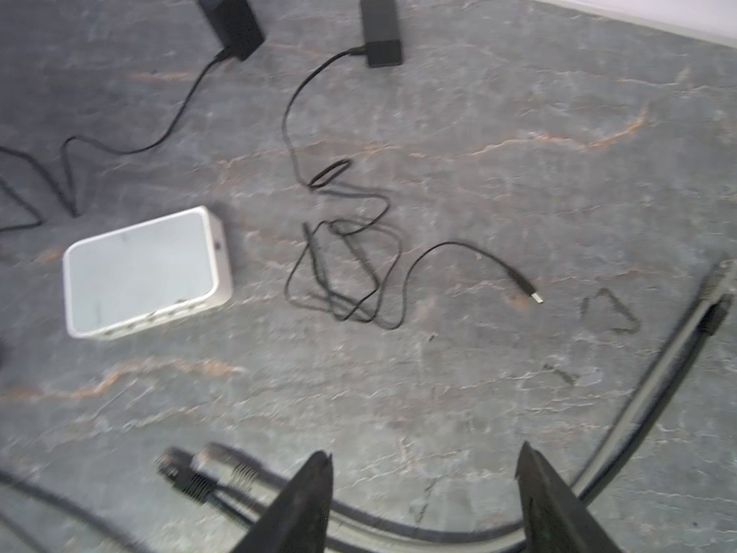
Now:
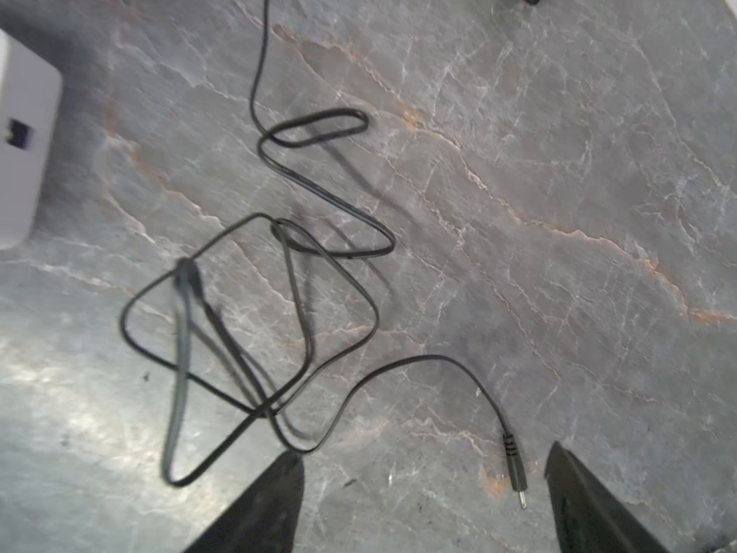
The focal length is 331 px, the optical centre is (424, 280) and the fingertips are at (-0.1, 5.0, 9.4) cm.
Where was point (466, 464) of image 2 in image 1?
[494, 298]
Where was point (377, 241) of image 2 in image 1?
[381, 209]
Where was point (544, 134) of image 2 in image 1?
[440, 114]
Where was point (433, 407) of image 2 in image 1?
[457, 276]
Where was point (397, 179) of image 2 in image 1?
[377, 178]
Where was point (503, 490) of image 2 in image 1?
[526, 303]
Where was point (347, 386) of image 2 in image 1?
[401, 287]
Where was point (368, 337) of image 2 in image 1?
[400, 254]
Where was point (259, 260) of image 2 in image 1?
[332, 249]
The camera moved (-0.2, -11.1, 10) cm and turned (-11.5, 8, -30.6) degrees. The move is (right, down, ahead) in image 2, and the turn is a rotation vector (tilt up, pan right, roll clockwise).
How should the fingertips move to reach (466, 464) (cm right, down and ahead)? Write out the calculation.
Same point in image 1: (494, 298)
Lens distortion: small
With the camera's turn undone = (494, 298) rotated by (11.5, -8, 30.6) degrees = (448, 255)
Parallax in y = 255 - 464 = -209 px
Pixels from centre = 255 - 280 = -25 px
Depth = (focal length × move down - pixels from centre × move ahead) / parallax = (331 × (-11.1) - (-25) × 10) / (-209) = (-3674.1 - (-250)) / (-209) = -3424.1 / (-209) = 16.4 cm
Right of the camera ≈ 2.1 cm
Down from the camera ≈ 8.5 cm
From the fingertips = (right, down, depth) - fingertips = (2.1, 8.5, 16.4) - (-0.1, 5.0, 9.4) = (2.2, 3.5, 7.0) cm
Between the fingers? no
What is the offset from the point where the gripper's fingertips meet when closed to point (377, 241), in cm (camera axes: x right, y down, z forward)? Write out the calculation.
Same point in image 1: (381, 209)
Lens distortion: small
With the camera's turn undone = (381, 209) rotated by (11.5, -8, 30.6) degrees = (395, 110)
Parallax in y = 110 - 241 = -131 px
Pixels from centre = 110 - 280 = -170 px
Depth = (focal length × move down - pixels from centre × move ahead) / parallax = (331 × (-11.1) - (-170) × 10) / (-131) = (-3674.1 - (-1700)) / (-131) = -1974.1 / (-131) = 15.1 cm
Right of the camera = (x - centre x) × depth / focal length = (377 - 424) × 15.1 / 331 = -2.1 cm
Down from the camera = (y - centre y) × depth / focal length = (241 - 280) × 15.1 / 331 = -1.8 cm
From the fingertips = (right, down, depth) - fingertips = (-2.1, -1.8, 15.1) - (-0.1, 5.0, 9.4) = (-2.0, -6.8, 5.7) cm
Between the fingers? no
